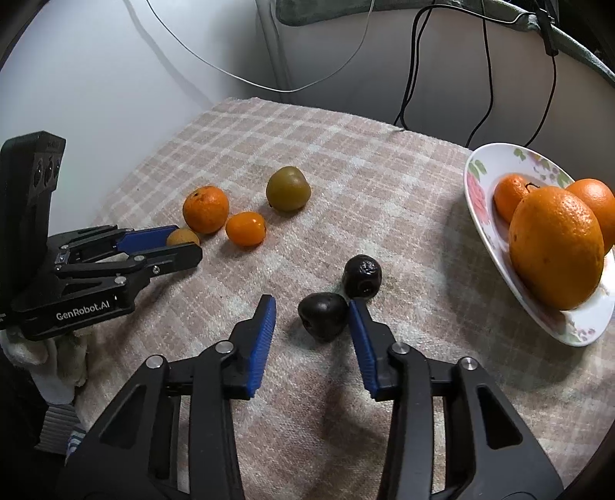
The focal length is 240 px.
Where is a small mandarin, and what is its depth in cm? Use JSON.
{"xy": [246, 230], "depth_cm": 15.3}
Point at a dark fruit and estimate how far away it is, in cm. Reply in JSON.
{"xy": [323, 313], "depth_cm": 11.3}
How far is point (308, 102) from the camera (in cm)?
43.3
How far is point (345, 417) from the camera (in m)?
0.096
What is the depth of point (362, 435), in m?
0.088
